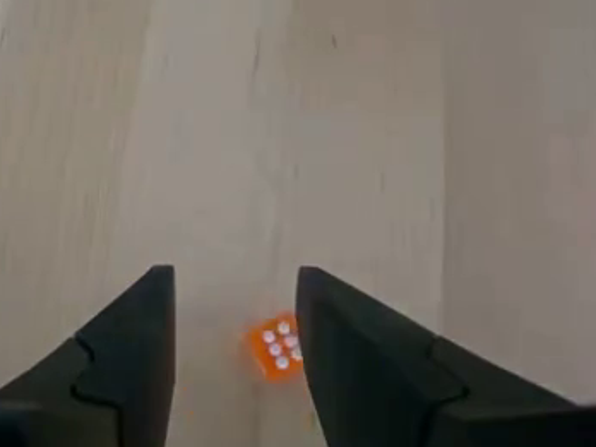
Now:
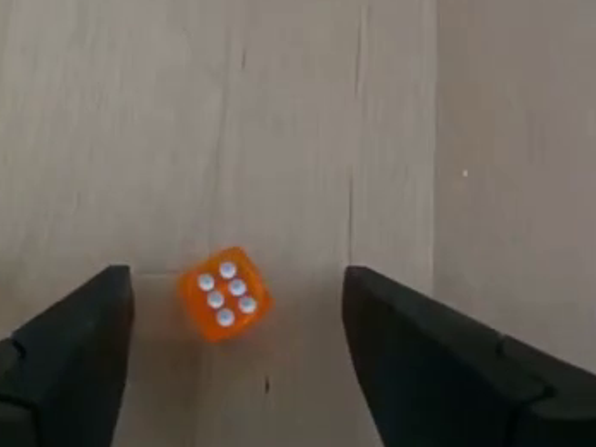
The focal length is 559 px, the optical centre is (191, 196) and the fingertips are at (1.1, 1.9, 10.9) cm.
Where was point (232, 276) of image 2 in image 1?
[287, 332]
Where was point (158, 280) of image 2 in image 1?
[232, 334]
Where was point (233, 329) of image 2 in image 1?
[288, 372]
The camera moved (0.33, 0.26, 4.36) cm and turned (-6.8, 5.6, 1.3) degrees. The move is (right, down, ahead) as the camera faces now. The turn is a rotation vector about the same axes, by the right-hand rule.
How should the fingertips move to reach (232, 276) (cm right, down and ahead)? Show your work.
In image 1: (287, 332)
Lens distortion: small
Without the rotation = (287, 332) rotated by (6.8, -5.6, -1.3) degrees = (232, 261)
Disparity in y = 261 - 276 = -15 px
Pixels from centre = 261 - 196 = 65 px
Depth = (focal length * move down - pixels from centre * move ahead) / disparity = (559 * 0.26 - 65 * 4.36) / (-15) = (145.34 - 283.4) / (-15) = -138.06 / (-15) = 9.2 cm
Right of the camera = (x - centre x) * depth / focal length = (232 - 191) * 9.2 / 559 = 0.7 cm
Down from the camera = (y - centre y) * depth / focal length = (276 - 196) * 9.2 / 559 = 1.3 cm
Offset = (right, down, depth) - fingertips = (0.7, 1.3, 9.2) - (1.1, 1.9, 10.9) = (-0.4, -0.6, -1.7) cm
Between the fingers? maybe
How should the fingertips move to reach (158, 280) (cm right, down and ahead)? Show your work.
In image 1: (232, 334)
Lens distortion: small
Without the rotation = (232, 334) rotated by (6.8, -5.6, -1.3) degrees = (179, 265)
Disparity in x = 179 - 158 = 21 px
Pixels from centre = 179 - 191 = -12 px
Depth = (focal length * move right - pixels from centre * move ahead) / disparity = (559 * 0.33 - (-12) * 4.36) / 21 = (184.47 - (-52.32)) / 21 = 236.79 / 21 = 11.3 cm
Right of the camera = (x - centre x) * depth / focal length = (158 - 191) * 11.3 / 559 = -0.7 cm
Down from the camera = (y - centre y) * depth / focal length = (280 - 196) * 11.3 / 559 = 1.7 cm
Offset = (right, down, depth) - fingertips = (-0.7, 1.7, 11.3) - (1.1, 1.9, 10.9) = (-1.8, -0.2, 0.4) cm
Between the fingers? yes
